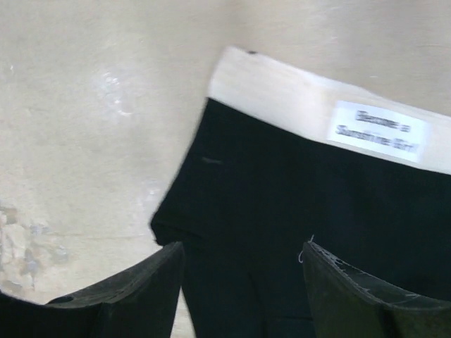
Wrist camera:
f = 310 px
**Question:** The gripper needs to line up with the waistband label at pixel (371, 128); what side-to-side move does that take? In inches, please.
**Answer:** right 3 inches

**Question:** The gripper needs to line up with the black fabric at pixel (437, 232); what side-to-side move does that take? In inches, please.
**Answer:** right 5 inches

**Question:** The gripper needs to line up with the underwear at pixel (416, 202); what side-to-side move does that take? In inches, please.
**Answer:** right 5 inches

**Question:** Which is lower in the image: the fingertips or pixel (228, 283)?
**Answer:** pixel (228, 283)

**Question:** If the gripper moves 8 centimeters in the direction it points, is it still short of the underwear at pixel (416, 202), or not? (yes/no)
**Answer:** no

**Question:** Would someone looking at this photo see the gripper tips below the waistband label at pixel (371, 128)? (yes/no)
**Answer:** yes

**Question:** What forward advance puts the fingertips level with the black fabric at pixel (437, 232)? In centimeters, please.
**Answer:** 4 centimeters

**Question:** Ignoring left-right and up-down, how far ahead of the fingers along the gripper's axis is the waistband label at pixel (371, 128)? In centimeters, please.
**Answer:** 9 centimeters

